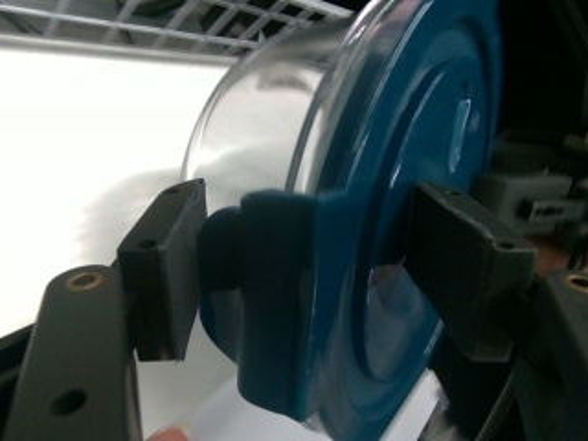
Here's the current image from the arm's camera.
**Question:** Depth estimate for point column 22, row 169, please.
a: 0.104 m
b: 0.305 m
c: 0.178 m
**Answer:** b

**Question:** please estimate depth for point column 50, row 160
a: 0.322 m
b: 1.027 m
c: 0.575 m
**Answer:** a

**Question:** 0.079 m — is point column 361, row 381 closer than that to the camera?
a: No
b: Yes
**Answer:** a

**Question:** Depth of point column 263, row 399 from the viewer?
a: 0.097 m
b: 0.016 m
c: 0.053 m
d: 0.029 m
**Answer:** a

